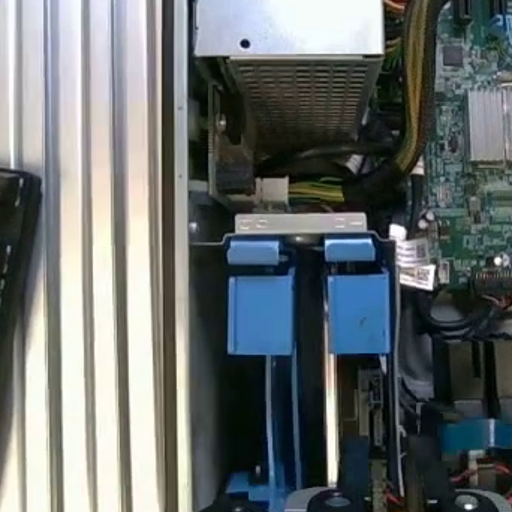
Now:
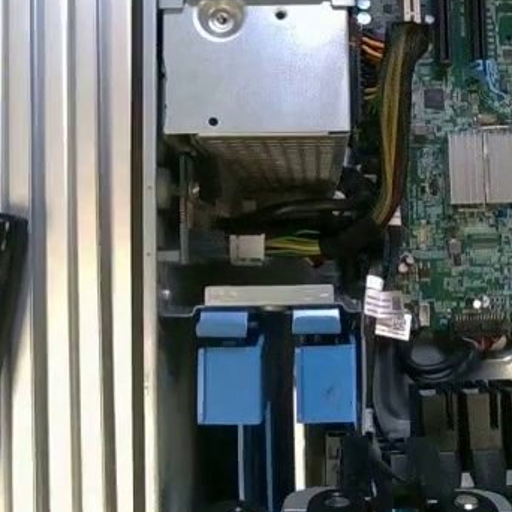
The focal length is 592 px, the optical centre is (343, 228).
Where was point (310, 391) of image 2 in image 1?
[343, 321]
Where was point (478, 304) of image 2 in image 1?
[498, 262]
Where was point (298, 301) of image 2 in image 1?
[330, 229]
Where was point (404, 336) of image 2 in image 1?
[428, 286]
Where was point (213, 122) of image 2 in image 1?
[245, 44]
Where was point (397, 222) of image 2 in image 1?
[420, 171]
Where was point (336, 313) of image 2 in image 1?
[369, 241]
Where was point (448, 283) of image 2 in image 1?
[468, 241]
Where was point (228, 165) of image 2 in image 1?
[252, 107]
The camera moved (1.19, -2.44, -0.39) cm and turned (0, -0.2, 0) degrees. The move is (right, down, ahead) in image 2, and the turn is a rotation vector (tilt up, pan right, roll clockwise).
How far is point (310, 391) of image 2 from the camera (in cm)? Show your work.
Same point in image 1: (343, 321)
Lens distortion: small
Corrected for the turn = (343, 321) rotated by (0, 0.2, 0) degrees = (345, 321)
Disparity in y = 321 - 391 = -70 px
Pixels from centre = 321 - 228 = 93 px
Depth = (focal length * move down - pixels from centre * move ahead) / disparity = (592 * (-2.44) - 93 * (-0.39)) / (-70) = (-1444.48 - (-36.27)) / (-70) = -1408.21 / (-70) = 20.1 cm
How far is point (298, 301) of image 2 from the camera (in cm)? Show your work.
Same point in image 1: (330, 229)
Lens distortion: small
Corrected for the turn = (330, 229) rotated by (0, 0.2, 0) degrees = (332, 229)
Disparity in y = 229 - 301 = -72 px
Pixels from centre = 229 - 228 = 1 px
Depth = (focal length * move down - pixels from centre * move ahead) / disparity = (592 * (-2.44) - 1 * (-0.39)) / (-72) = (-1444.48 - (-0.39)) / (-72) = -1444.09 / (-72) = 20.1 cm
